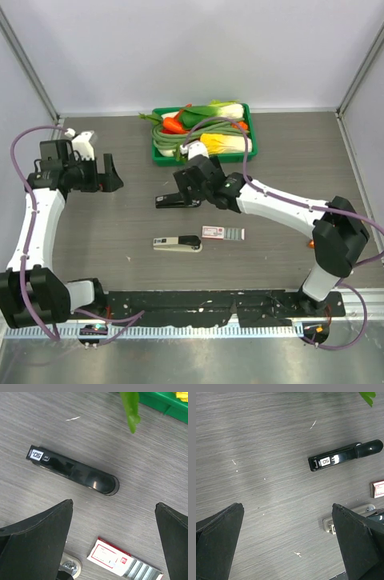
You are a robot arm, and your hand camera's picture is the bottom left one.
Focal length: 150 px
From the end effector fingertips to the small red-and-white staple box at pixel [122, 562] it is 16.3 centimeters.
